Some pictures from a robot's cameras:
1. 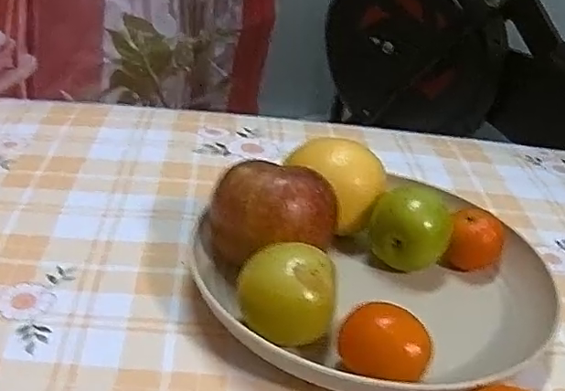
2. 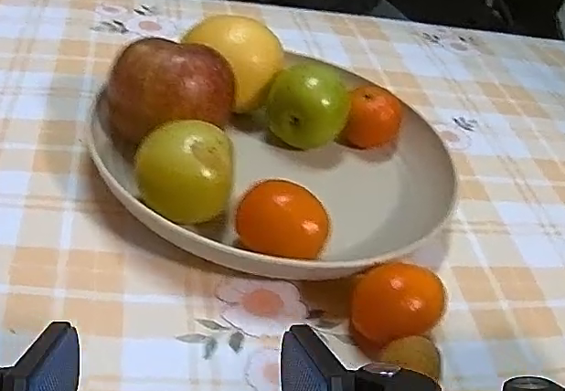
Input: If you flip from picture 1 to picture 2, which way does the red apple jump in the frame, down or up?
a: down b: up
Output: b
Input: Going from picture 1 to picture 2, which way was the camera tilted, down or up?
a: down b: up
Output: a
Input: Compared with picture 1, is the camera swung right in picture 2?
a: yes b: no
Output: a
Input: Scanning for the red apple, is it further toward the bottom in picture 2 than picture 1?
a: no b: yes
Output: a
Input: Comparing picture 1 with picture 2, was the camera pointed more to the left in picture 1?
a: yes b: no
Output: a
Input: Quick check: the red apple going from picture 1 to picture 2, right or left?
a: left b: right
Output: a
